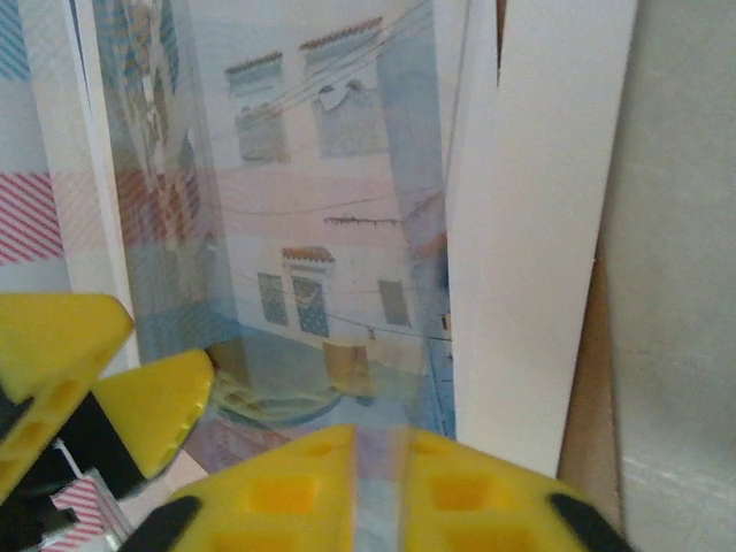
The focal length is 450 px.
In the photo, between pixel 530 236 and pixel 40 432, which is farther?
pixel 40 432

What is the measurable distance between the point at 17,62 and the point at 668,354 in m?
0.565

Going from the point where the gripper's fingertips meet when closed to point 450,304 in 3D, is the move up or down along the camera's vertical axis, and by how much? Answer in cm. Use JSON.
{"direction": "up", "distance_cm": 2.8}

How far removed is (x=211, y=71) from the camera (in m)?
0.183

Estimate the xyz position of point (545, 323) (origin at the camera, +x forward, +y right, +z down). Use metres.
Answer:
(0.103, 0.042, 0.011)

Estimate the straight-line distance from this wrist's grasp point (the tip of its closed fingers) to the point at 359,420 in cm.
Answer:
6.6

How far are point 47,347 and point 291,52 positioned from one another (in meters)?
0.114

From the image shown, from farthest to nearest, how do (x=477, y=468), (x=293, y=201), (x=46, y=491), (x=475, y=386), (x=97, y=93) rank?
(x=97, y=93)
(x=46, y=491)
(x=293, y=201)
(x=475, y=386)
(x=477, y=468)

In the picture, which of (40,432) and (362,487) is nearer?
(40,432)

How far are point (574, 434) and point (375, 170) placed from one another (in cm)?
8.6

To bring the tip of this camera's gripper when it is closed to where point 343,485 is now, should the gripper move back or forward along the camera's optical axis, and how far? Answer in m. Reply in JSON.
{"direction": "back", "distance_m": 0.027}

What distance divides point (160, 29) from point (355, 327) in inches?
6.65

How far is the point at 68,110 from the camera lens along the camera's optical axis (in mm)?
326

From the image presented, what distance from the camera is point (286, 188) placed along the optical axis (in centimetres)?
16.2

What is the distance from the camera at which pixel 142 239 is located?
270 mm

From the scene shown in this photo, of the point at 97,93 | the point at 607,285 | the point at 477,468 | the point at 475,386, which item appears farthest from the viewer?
the point at 97,93

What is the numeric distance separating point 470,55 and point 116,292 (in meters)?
0.307

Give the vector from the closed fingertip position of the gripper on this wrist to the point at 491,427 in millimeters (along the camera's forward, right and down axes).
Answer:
(26, 32, 4)

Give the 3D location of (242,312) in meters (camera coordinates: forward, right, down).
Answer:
(0.201, -0.054, 0.015)

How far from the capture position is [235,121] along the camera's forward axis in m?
0.178

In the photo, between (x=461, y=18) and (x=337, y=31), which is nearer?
(x=461, y=18)

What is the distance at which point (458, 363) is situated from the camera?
4.83 inches

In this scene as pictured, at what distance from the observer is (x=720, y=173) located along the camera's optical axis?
0.078 m

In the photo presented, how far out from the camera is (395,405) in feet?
0.470

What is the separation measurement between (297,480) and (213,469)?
218 millimetres

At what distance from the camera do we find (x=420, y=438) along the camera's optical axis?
0.269ft

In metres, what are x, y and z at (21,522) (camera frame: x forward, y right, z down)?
(0.159, -0.121, 0.087)
